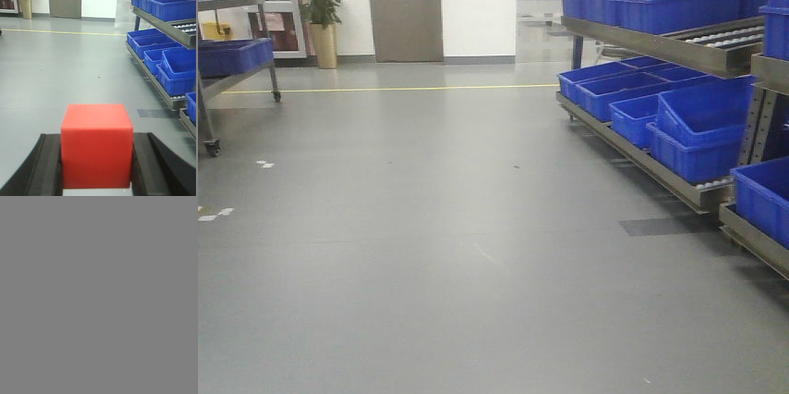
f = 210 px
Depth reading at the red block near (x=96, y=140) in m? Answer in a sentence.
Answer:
In this image, the depth of the red block near (x=96, y=140) is roughly 0.10 metres.
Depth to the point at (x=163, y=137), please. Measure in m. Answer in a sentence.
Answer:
Measured from the camera, the point at (x=163, y=137) is 1.61 metres away.
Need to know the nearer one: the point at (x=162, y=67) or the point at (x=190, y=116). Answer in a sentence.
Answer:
Between the point at (x=162, y=67) and the point at (x=190, y=116), the one more in the foreground is the point at (x=190, y=116).
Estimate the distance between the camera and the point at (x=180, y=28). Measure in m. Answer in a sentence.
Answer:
Along the camera's viewing axis, the point at (x=180, y=28) is 1.69 metres out.
